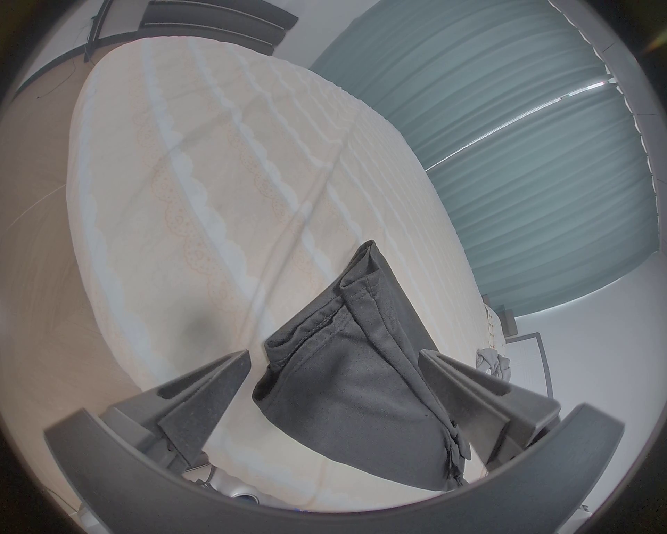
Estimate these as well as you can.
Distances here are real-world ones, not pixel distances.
- How far is it from the spot at column 342, row 418 over to the spot at column 267, row 240?
- Close to 6 inches.
- how far apart the spot at column 266, row 260 and the spot at column 239, row 329
- About 2 inches, straight-line.
- How far is the spot at column 267, row 240 from where the picture was taken?
- Roughly 5 inches from the viewpoint.
- depth of the spot at column 239, row 329
- 4 inches, roughly.
